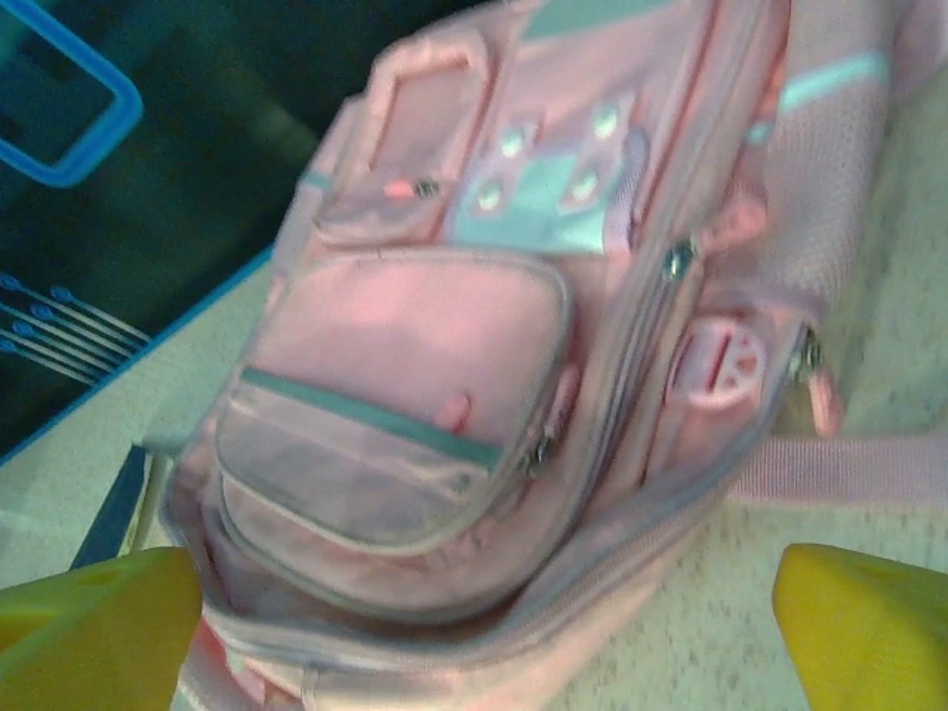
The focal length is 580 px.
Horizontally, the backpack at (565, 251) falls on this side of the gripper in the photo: right
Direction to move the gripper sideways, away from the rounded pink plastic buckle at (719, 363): left.
